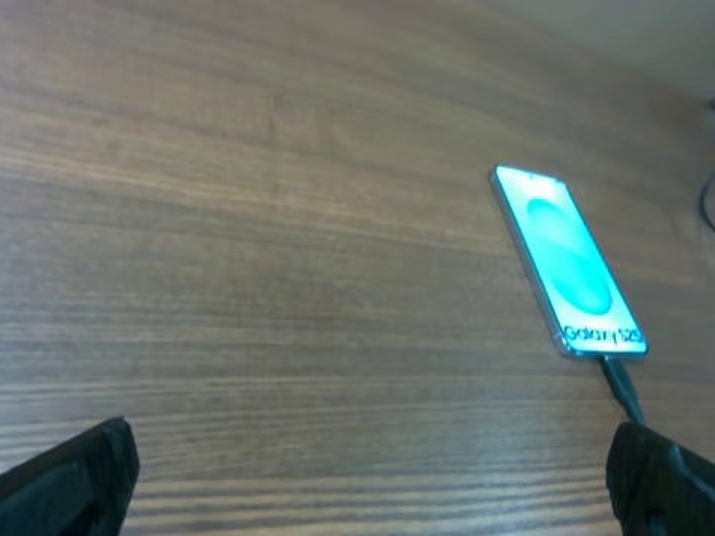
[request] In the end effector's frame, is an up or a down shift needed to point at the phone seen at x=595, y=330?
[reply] down
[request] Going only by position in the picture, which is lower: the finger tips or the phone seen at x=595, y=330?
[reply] the finger tips
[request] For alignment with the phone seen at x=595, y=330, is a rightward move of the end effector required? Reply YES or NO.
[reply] YES
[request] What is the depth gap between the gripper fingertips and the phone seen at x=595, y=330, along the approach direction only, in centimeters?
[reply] 17.1 cm
